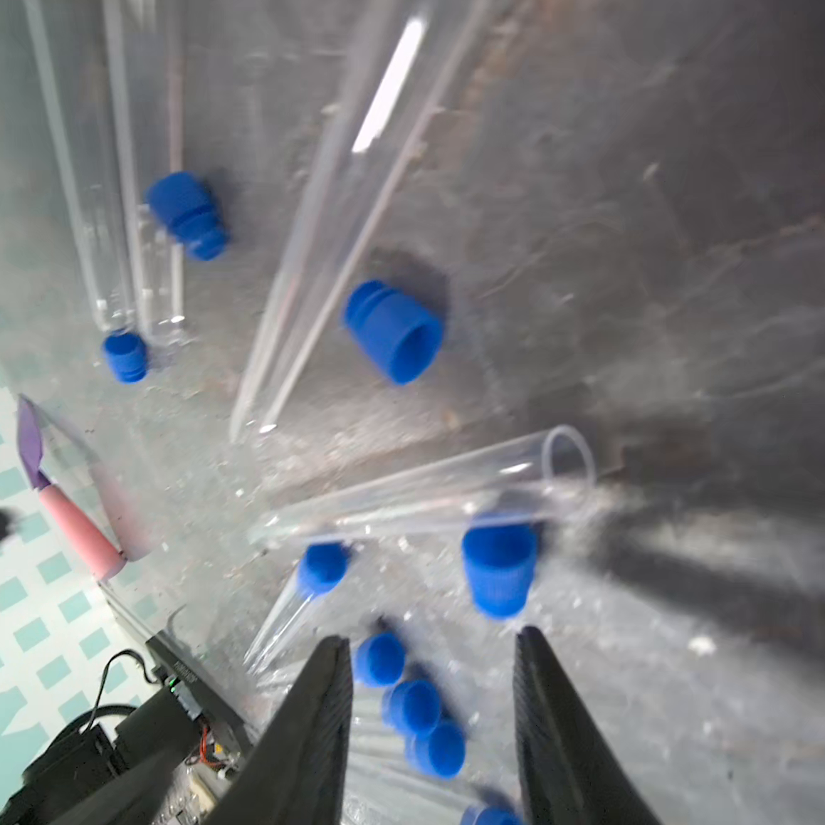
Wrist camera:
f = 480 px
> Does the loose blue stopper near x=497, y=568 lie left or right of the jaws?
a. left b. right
b. right
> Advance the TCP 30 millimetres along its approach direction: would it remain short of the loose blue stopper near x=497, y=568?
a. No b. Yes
a. No
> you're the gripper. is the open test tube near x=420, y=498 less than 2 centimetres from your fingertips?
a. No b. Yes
a. No
